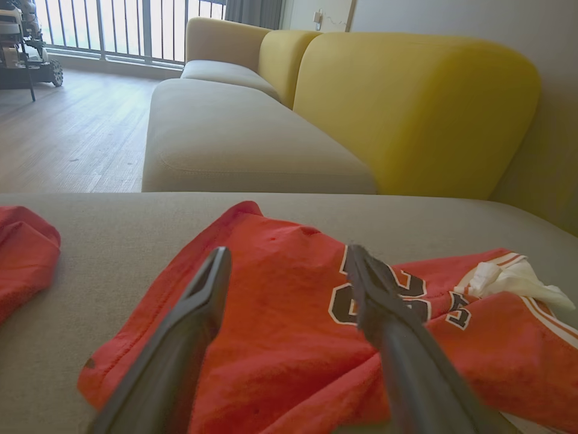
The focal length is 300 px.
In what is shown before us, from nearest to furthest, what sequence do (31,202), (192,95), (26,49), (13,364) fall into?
(13,364)
(31,202)
(192,95)
(26,49)

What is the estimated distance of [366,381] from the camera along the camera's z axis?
18.7 centimetres

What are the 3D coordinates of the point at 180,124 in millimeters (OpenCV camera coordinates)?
(-285, -242, 759)

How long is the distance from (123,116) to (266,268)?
1.945 meters

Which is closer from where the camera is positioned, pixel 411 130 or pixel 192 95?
pixel 411 130

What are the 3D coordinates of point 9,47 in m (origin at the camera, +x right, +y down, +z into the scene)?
(-1.855, -1.123, 1.790)

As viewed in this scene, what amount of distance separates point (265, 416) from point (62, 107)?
7.270 ft

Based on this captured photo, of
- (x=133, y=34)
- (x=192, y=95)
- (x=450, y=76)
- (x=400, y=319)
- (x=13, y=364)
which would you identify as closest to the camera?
(x=400, y=319)

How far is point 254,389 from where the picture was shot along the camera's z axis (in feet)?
0.606

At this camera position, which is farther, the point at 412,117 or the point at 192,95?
the point at 192,95

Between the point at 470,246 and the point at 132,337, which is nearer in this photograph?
the point at 132,337

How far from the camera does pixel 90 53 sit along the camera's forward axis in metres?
2.684

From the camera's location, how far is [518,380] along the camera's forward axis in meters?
0.203

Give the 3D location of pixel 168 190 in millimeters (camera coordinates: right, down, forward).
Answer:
(-254, -56, 617)

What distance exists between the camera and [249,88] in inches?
55.53

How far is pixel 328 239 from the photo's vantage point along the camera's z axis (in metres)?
0.292

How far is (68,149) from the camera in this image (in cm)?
127.0

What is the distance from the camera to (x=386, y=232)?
0.403 m

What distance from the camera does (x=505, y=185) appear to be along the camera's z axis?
2.579 ft

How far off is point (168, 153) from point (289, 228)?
460 millimetres

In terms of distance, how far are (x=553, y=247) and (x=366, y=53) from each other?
743mm

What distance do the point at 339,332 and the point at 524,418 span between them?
0.144 meters

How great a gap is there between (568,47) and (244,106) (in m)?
0.909
